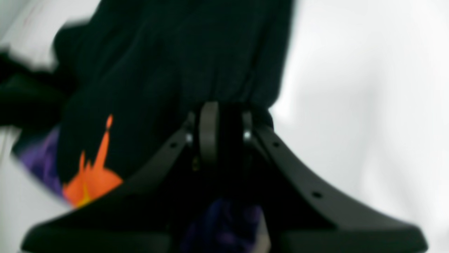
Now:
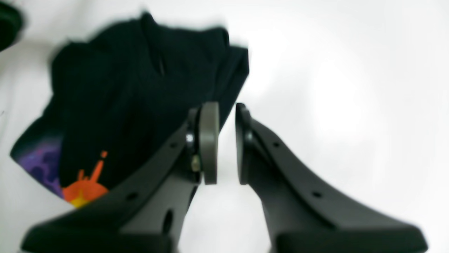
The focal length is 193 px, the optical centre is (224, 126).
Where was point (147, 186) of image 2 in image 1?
on the gripper
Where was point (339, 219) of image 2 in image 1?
on the gripper
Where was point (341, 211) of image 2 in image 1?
on the gripper
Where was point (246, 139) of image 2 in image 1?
on the gripper
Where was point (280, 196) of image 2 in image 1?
on the gripper
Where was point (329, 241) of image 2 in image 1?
on the gripper
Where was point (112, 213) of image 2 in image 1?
on the gripper
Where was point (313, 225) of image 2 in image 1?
on the gripper
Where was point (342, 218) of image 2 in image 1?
on the gripper
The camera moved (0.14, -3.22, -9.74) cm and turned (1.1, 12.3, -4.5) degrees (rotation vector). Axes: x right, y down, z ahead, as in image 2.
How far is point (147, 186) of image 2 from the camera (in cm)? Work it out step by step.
Match in image 1: it moves with the camera, so can't triangulate
Depth ≈ 6.1 cm
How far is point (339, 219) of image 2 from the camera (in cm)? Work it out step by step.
Match in image 1: it moves with the camera, so can't triangulate
Depth ≈ 4.8 cm
